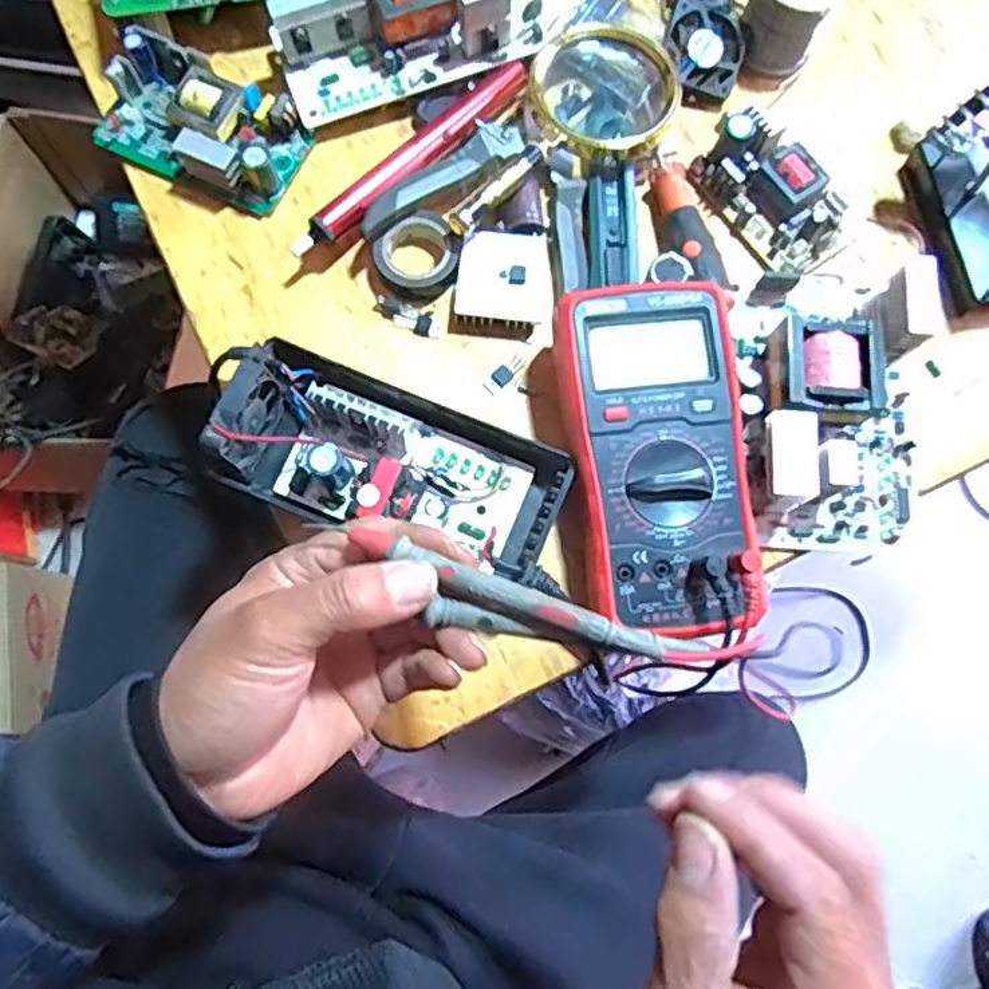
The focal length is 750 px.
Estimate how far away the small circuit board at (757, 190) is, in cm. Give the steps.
Opposite edges: (717, 126), (827, 252)
True size across the view ~ 10.0 cm
Apparent size = sqrt((827 - 717)**2 + (252 - 126)**2) = 167 px
Depth = focal length * true size / apparent size = 750 * 10.0 / 167 = 44.9 cm
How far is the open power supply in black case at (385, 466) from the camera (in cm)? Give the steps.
Opposite edges: (211, 369), (561, 509)
True size across the view ~ 19.7 cm
Apparent size = sqrt((561 - 211)**2 + (509 - 369)**2) = 377 px
Depth = focal length * true size / apparent size = 750 * 19.7 / 377 = 39.2 cm
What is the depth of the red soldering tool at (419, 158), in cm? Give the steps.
Opposite edges: (295, 255), (527, 68)
True size across the view ~ 17.9 cm
Apparent size = sqrt((527 - 295)**2 + (255 - 68)**2) = 298 px
Depth = focal length * true size / apparent size = 750 * 17.9 / 298 = 45.1 cm
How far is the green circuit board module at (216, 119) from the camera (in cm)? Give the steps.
Opposite edges: (105, 65), (305, 160)
True size across the view ~ 13.4 cm
Apparent size = sqrt((305 - 105)**2 + (160 - 65)**2) = 221 px
Depth = focal length * true size / apparent size = 750 * 13.4 / 221 = 45.5 cm
